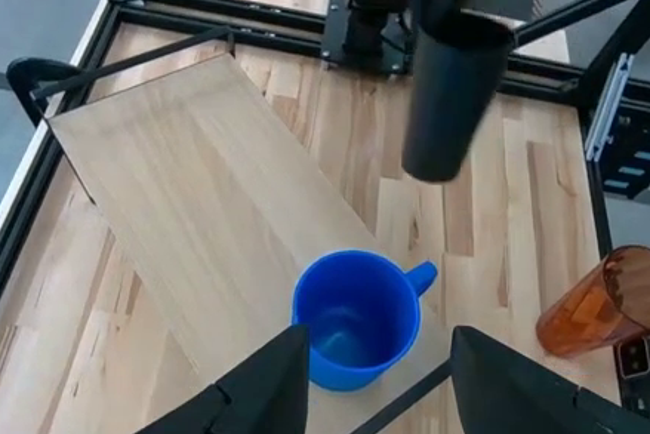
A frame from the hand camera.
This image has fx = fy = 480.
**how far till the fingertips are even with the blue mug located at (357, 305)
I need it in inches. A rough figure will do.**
10 inches

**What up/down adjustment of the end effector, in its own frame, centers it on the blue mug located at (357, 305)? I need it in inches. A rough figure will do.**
down: 4 inches

